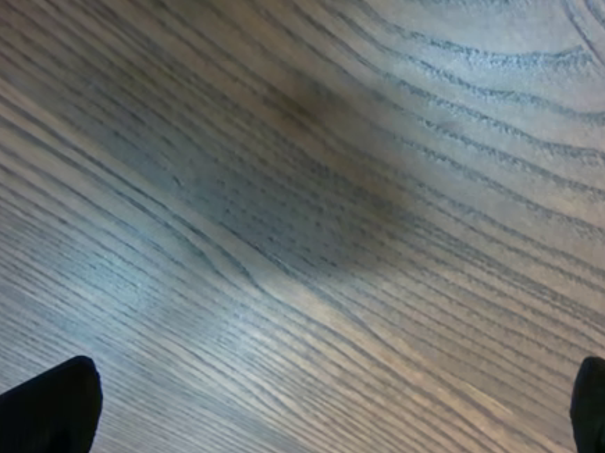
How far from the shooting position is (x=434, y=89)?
143 millimetres

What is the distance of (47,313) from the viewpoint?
0.603 feet

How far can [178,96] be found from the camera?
0.148 metres

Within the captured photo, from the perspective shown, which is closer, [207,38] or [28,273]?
[207,38]

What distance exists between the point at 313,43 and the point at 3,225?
5.06 inches

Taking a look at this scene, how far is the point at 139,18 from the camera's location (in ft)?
0.455

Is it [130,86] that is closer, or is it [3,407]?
[3,407]

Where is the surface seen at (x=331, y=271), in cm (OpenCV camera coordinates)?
(1.1, 1.7, 17.2)

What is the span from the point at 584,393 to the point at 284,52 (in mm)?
120

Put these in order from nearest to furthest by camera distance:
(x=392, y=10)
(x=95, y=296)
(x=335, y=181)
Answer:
(x=392, y=10)
(x=335, y=181)
(x=95, y=296)

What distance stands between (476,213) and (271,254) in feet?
0.251

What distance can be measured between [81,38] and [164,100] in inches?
1.18

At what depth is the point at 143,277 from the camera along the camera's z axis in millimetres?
176

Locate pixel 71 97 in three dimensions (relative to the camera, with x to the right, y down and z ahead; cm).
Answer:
(-7.4, -4.2, 14.9)

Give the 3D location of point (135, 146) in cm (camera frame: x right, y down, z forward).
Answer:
(-5.6, -2.7, 15.5)

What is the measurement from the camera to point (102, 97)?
0.488ft

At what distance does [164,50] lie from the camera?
142mm

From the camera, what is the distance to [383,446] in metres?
0.209

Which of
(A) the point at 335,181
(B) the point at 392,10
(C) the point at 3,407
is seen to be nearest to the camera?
(C) the point at 3,407

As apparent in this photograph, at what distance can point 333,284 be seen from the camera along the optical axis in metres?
0.174

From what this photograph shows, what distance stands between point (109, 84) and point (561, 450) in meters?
0.247

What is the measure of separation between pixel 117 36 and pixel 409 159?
101 mm

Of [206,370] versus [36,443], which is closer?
[36,443]
